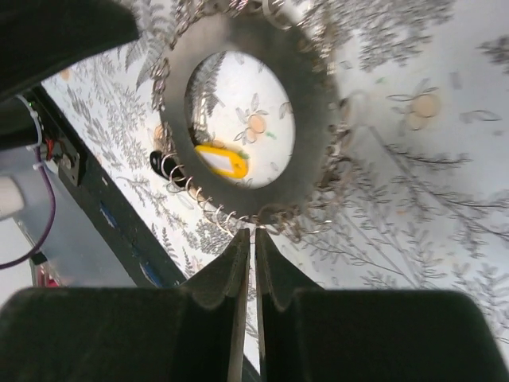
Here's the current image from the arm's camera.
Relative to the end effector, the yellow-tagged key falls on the left.
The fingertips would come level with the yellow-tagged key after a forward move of 0.078 m.
